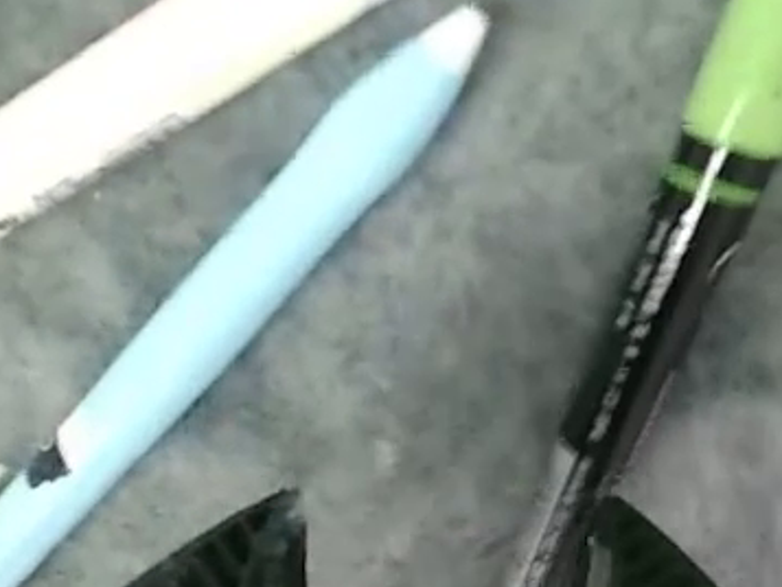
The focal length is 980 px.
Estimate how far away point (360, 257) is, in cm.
12.5
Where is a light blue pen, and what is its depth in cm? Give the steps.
Location: (12, 518)
Edge pixels: (126, 348), (189, 407)
Size in the image = sqrt((189 - 126)^2 + (407 - 348)^2) = 86 px
Real size: about 1.1 cm
Distance = focal length * real size / size in the image = 980 * 1.1 / 86 = 12.5 cm
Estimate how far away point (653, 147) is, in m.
0.12
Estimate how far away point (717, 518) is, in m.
0.14
